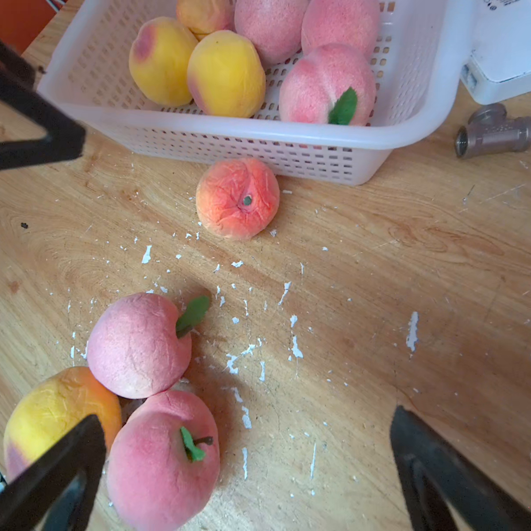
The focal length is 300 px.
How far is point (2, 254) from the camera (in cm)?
37.3
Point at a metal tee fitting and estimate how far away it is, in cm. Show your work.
Location: (494, 130)
Edge pixels: (491, 104), (497, 152)
Apparent span = √((497 − 491)² + (152 − 104)²) = 48 px
True span ≈ 3.8 cm
Depth = focal length × true span / apparent span = 300 × 3.8 / 48 = 23.8 cm
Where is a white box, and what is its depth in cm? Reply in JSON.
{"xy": [513, 50], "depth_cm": 25.9}
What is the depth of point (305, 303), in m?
0.254
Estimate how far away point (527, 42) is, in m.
0.258
